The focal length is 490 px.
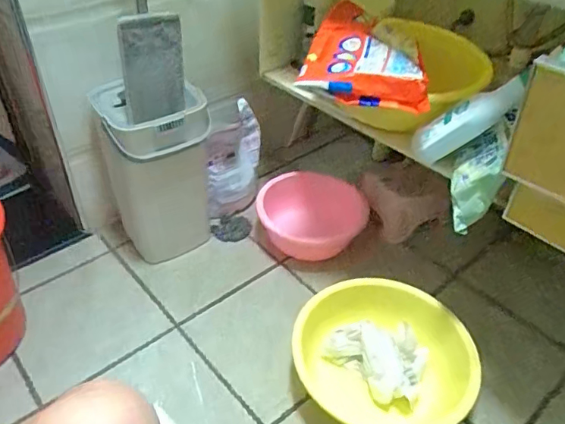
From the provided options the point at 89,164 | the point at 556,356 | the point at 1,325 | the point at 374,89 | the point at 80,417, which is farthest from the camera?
the point at 89,164

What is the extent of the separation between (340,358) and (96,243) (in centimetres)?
65.8

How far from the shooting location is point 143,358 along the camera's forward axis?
0.96 meters

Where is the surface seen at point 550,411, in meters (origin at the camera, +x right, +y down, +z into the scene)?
(0.494, 0.369, 0.924)

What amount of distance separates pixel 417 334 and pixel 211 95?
0.75 m

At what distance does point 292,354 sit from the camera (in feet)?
3.16

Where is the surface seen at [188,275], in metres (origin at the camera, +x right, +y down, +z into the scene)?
(-0.223, 0.151, 1.151)

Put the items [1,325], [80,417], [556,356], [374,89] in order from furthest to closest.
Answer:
[556,356]
[1,325]
[374,89]
[80,417]

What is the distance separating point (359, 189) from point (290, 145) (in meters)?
0.35

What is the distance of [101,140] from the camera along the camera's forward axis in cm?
111.0

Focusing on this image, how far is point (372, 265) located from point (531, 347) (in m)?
0.41

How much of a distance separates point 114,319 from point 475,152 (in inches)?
31.25

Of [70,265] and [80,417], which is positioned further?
[70,265]

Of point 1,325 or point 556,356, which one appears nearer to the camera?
point 1,325

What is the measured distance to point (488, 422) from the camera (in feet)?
2.96

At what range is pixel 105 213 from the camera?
1.31 metres

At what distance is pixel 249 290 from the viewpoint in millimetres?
1136

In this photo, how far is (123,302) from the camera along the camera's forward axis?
108.5 centimetres

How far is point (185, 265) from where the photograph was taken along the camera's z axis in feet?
3.83

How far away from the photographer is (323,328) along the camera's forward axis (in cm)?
97.9

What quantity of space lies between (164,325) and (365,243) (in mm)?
568

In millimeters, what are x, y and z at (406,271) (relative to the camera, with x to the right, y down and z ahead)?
(320, 155, 1285)

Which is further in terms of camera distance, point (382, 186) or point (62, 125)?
point (382, 186)
